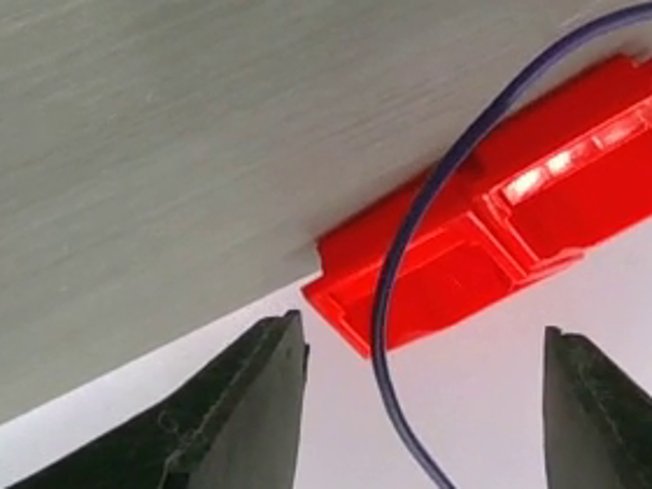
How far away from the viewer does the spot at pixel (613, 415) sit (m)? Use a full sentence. The spot at pixel (613, 415) lies at roughly 0.098 metres from the camera.
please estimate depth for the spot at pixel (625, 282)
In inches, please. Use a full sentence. Along the camera's viewing axis, the spot at pixel (625, 282) is 30.6 inches out.
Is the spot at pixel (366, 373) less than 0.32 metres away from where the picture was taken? No.
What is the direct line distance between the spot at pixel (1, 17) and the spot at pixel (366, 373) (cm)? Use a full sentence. distance from the spot at pixel (1, 17) to the spot at pixel (366, 373) is roughly 55.5 centimetres
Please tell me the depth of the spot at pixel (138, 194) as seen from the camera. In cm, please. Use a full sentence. In this image, the depth of the spot at pixel (138, 194) is roughly 38.2 centimetres.
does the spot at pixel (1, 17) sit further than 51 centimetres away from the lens No.
